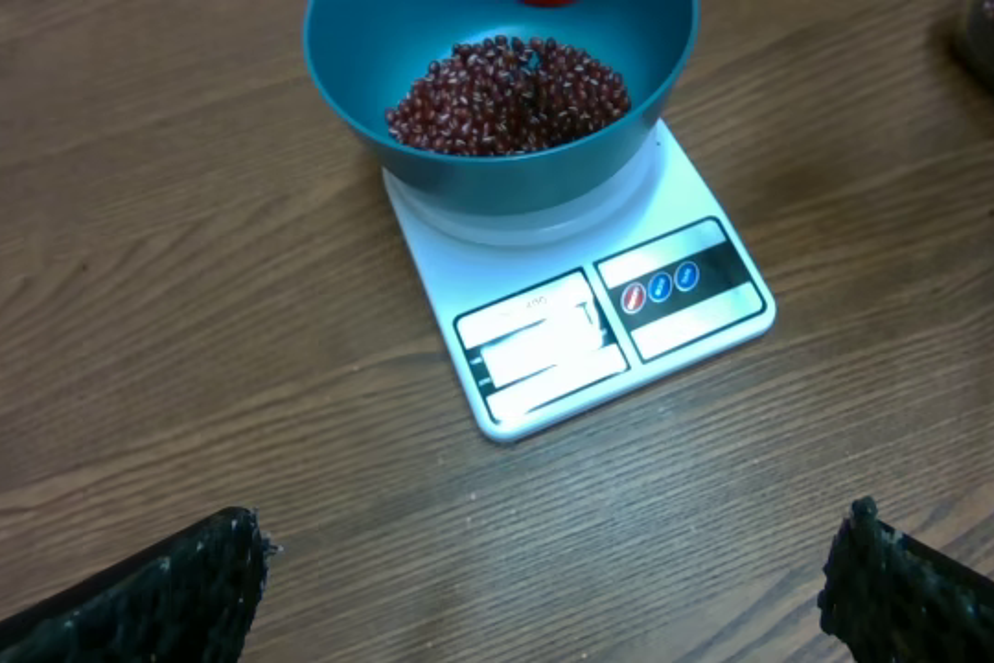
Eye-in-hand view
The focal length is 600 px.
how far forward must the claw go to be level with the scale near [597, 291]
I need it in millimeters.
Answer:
196 millimeters.
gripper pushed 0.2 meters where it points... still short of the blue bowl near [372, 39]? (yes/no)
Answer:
Yes.
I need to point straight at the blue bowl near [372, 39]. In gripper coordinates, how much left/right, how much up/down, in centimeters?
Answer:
Left: 9.0 centimeters, up: 7.3 centimeters.
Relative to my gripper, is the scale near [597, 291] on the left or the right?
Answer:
Right.
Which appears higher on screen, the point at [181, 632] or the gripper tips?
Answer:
The gripper tips.
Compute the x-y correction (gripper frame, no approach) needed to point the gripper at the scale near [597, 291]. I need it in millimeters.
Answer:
Right: 19 millimeters, down: 37 millimeters.
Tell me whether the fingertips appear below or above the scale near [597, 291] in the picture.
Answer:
Below.
